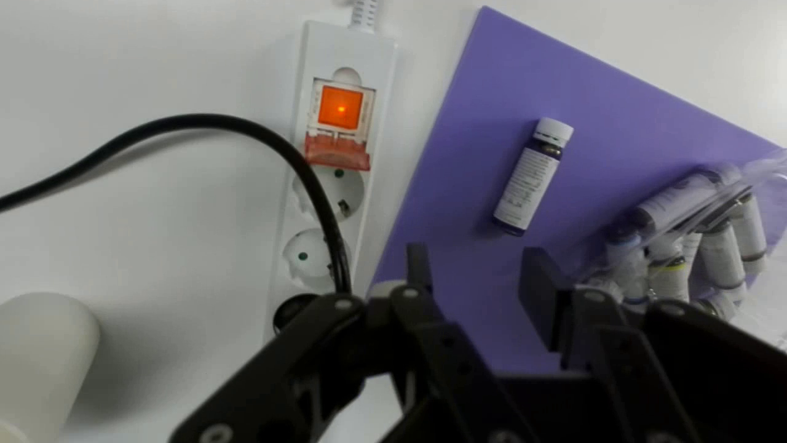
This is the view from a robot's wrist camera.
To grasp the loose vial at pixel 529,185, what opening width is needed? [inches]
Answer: 1.0 in
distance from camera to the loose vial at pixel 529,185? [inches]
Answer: 11.5 in
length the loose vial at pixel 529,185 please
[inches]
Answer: 3.0 in
